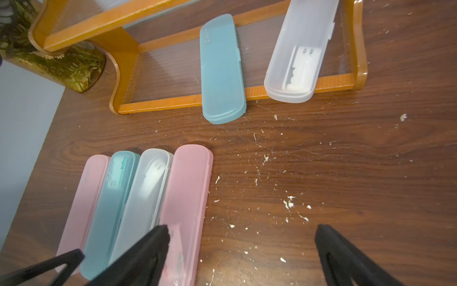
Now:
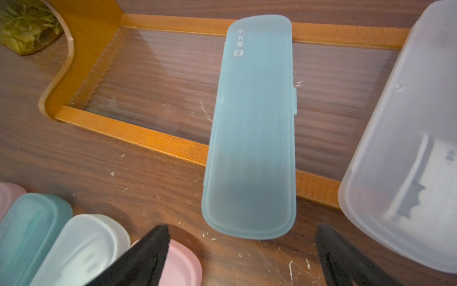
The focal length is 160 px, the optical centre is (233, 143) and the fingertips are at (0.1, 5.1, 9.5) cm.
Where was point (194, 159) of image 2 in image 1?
[196, 102]
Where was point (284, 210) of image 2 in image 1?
[240, 100]
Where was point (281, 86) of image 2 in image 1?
[230, 49]
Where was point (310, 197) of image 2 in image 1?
[254, 96]
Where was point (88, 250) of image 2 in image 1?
[155, 162]
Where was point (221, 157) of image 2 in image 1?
[207, 92]
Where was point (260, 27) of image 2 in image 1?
[216, 24]
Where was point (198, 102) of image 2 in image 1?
[192, 77]
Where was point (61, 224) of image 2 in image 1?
[138, 158]
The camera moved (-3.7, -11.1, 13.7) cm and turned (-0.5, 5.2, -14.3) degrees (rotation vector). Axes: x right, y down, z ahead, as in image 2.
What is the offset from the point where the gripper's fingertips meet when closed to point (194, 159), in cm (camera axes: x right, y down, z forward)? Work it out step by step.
Same point in image 1: (196, 102)
Lens distortion: small, but non-square pixels can throw off triangulation
Estimated depth: about 16.6 cm
Right of the camera = (x - centre x) * depth / focal length = (194 - 233) * 16.6 / 160 = -4.0 cm
Down from the camera = (y - centre y) * depth / focal length = (159 - 143) * 16.6 / 160 = 1.7 cm
From the fingertips = (right, down, depth) - fingertips = (-4.0, 1.7, 16.6) - (0.1, 5.1, 9.5) = (-4.1, -3.4, 7.1) cm
Between the fingers? no
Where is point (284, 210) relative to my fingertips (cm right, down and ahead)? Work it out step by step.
Same point in image 1: (240, 100)
Lens distortion: small, but non-square pixels can throw off triangulation
Estimated depth: about 12.0 cm
Right of the camera: about 3.8 cm
Down from the camera: about 4.7 cm
From the fingertips = (right, down, depth) - fingertips = (3.8, 4.7, 12.0) - (0.1, 5.1, 9.5) = (3.7, -0.4, 2.5) cm
Between the fingers? no
